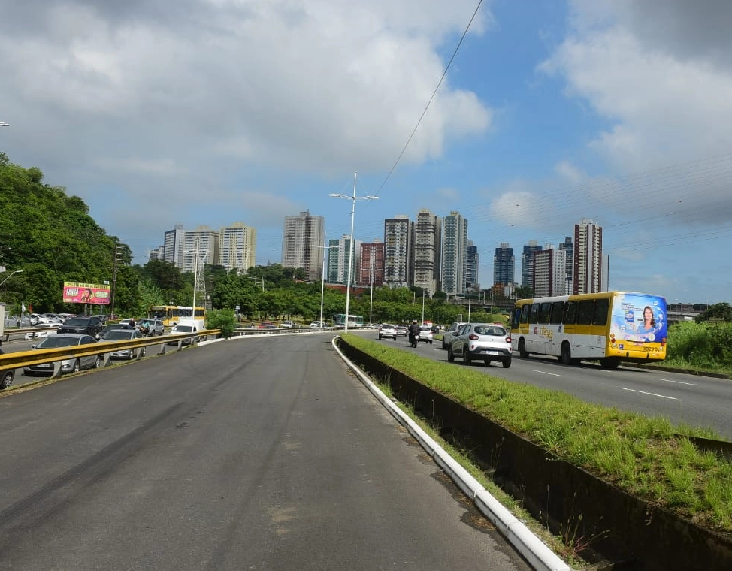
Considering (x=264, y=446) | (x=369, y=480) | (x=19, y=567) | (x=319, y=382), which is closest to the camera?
(x=19, y=567)

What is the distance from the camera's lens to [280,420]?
11.9 metres

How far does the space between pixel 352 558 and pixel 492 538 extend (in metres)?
1.38

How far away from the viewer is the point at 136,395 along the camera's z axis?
15.0 m

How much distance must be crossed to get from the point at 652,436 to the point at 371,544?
2.86 m

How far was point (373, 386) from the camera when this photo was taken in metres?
18.0

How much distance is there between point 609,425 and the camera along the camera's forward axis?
6.60 m

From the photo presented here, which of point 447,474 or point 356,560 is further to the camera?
point 447,474

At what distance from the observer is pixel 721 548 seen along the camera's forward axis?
358 cm

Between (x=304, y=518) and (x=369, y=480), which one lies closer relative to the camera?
(x=304, y=518)

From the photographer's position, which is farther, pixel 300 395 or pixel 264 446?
pixel 300 395

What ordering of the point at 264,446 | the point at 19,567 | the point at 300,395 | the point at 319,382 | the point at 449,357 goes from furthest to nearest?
1. the point at 449,357
2. the point at 319,382
3. the point at 300,395
4. the point at 264,446
5. the point at 19,567

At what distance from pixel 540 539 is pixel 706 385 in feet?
61.6

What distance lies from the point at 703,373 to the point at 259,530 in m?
25.5

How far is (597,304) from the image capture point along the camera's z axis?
27.3m

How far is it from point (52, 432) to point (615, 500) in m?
8.60

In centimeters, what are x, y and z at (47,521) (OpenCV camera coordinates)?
(-282, 209, 575)

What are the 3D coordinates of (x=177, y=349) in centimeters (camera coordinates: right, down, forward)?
(-1080, 371, 3728)

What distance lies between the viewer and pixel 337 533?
5599 mm

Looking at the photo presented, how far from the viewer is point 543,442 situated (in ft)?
21.0

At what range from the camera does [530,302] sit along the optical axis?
34.8 metres

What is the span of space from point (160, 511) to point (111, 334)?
90.5 ft

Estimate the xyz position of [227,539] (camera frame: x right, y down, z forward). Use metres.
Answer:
(-1.16, 2.12, 5.40)
